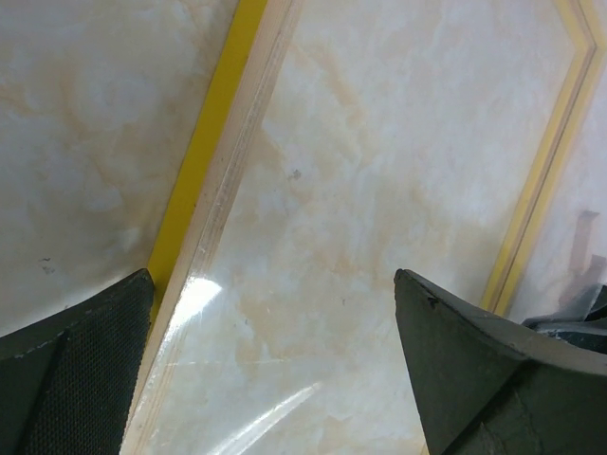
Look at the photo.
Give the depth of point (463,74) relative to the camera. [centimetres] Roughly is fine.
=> 27 cm from the camera.
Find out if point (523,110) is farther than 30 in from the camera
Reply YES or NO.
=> NO
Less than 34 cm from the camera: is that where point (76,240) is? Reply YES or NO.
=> YES
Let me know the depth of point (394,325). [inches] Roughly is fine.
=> The depth is 11 in.
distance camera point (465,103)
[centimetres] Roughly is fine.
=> Approximately 28 cm.
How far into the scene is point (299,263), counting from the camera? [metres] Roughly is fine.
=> Somewhere near 0.21 m.
